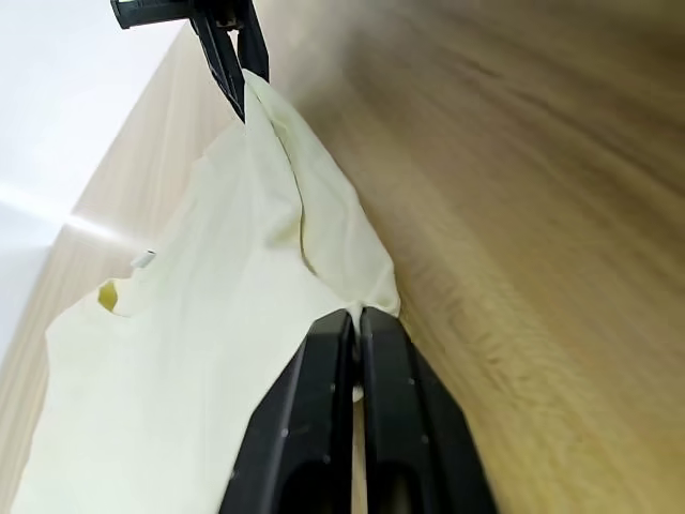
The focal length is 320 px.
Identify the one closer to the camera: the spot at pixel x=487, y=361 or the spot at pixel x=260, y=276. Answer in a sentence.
The nearer to the camera, of the spot at pixel x=487, y=361 and the spot at pixel x=260, y=276, is the spot at pixel x=487, y=361.
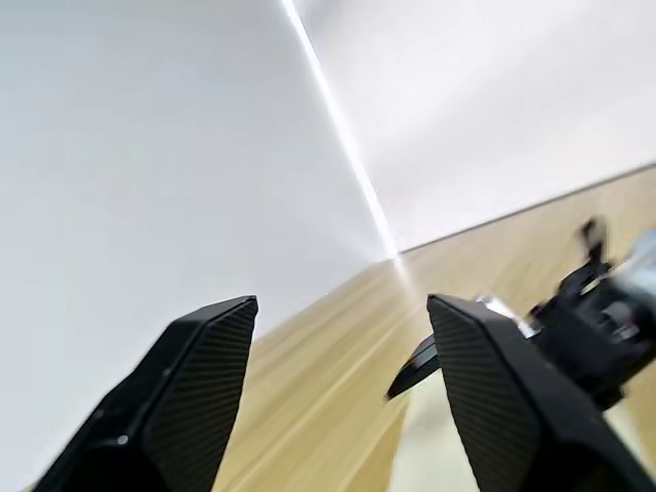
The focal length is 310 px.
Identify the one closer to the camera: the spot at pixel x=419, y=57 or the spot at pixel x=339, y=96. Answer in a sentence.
The nearer to the camera, of the spot at pixel x=419, y=57 and the spot at pixel x=339, y=96, is the spot at pixel x=419, y=57.
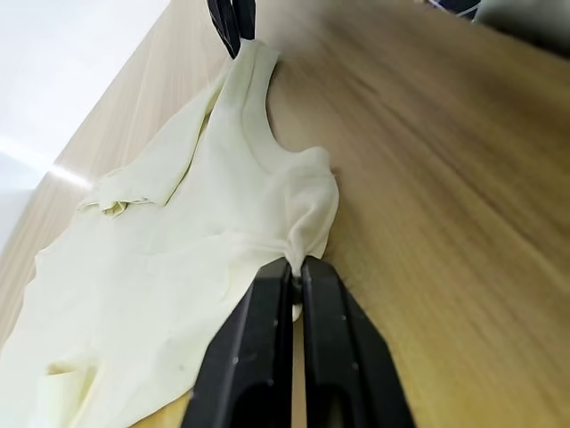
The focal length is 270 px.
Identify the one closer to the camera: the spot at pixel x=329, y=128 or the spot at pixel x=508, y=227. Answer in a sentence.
The nearer to the camera, of the spot at pixel x=329, y=128 and the spot at pixel x=508, y=227, is the spot at pixel x=508, y=227.
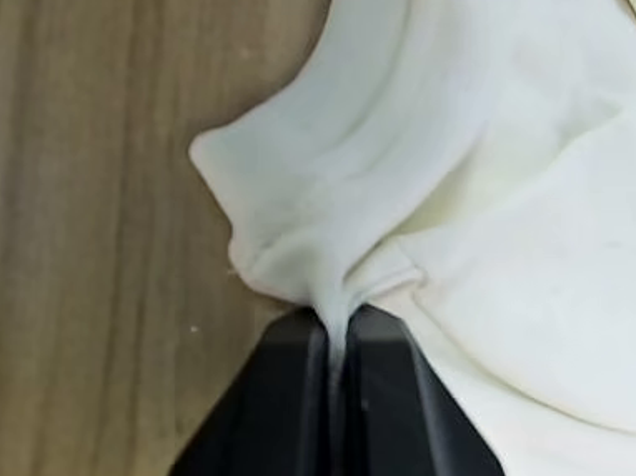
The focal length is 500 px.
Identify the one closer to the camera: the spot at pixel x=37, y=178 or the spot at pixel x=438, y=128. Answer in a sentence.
The nearer to the camera, of the spot at pixel x=37, y=178 and the spot at pixel x=438, y=128, is the spot at pixel x=37, y=178.
